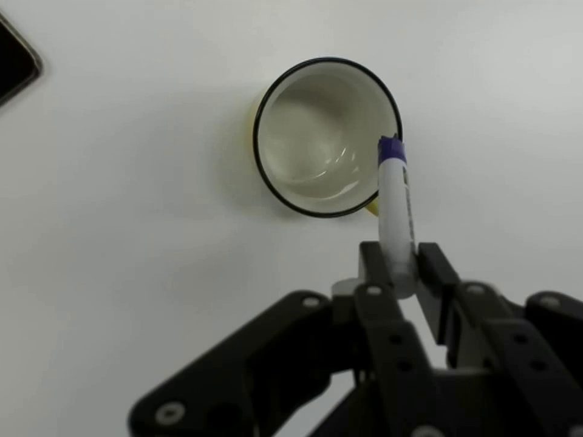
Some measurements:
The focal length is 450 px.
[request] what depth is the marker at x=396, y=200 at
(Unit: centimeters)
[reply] That's 19.1 centimeters.
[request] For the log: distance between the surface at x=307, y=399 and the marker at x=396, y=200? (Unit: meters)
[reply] Estimated: 0.101 meters.
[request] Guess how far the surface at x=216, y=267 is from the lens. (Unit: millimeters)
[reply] Somewhere near 364 millimeters.
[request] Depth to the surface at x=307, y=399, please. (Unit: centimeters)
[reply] Maybe 11.7 centimeters.
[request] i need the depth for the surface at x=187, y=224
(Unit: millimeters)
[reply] Depth: 351 millimeters.
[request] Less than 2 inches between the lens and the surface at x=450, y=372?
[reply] Nope
